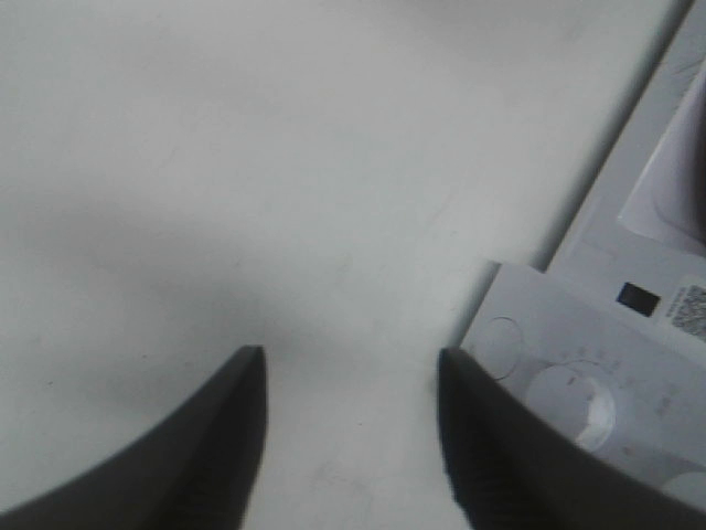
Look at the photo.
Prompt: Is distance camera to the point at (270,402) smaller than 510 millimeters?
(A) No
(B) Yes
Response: B

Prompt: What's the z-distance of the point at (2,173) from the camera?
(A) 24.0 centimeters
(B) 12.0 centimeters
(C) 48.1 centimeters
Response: A

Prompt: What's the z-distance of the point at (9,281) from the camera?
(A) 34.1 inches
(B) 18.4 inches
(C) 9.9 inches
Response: C

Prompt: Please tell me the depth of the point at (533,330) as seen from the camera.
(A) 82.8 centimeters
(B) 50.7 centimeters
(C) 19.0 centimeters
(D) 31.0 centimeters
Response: D

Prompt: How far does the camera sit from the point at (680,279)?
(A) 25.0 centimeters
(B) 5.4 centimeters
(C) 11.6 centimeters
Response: A

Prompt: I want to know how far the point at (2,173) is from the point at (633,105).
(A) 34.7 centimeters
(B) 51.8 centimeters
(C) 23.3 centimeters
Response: A

